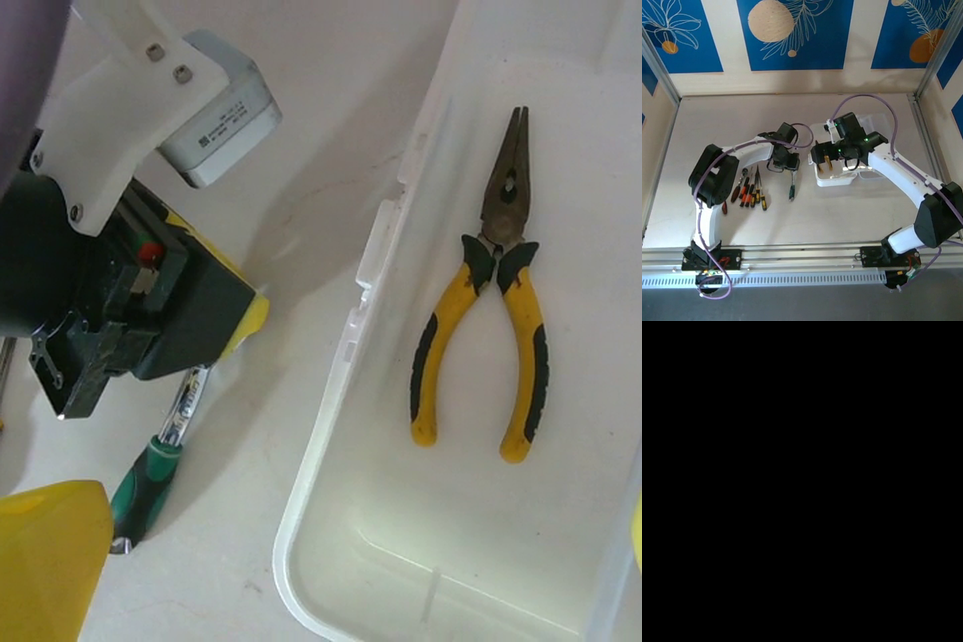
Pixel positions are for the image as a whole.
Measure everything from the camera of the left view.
Input: Tell me the gap between the fingertips and the green handle at pixel (146, 483). Tell me briefly.
Output: I'd put it at 20.4 centimeters.
Input: In the approach direction, what's the distance between the fingertips and the case at pixel (341, 388)? Tell me briefly.
Output: Close to 8.5 centimeters.
